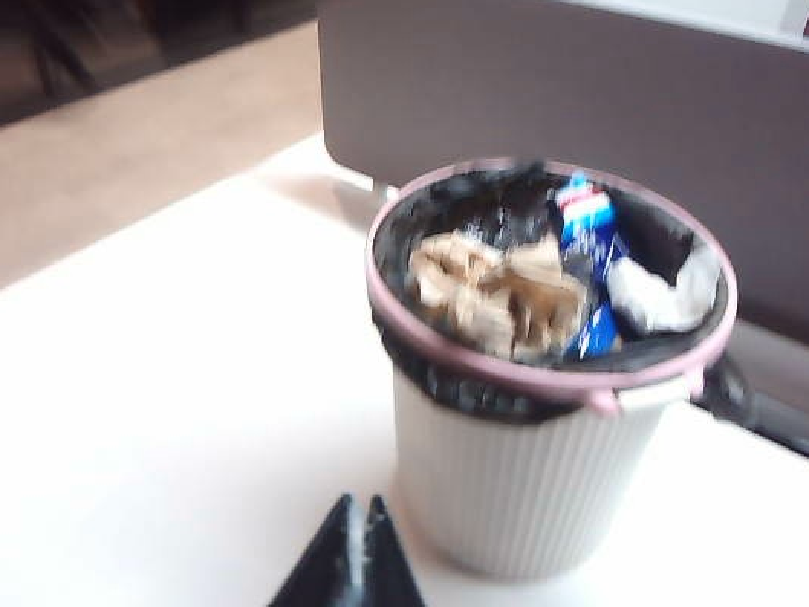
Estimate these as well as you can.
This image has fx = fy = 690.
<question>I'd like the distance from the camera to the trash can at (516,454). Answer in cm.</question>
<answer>43.4 cm</answer>
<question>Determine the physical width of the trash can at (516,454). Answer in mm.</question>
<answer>222 mm</answer>
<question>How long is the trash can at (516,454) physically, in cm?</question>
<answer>31.6 cm</answer>
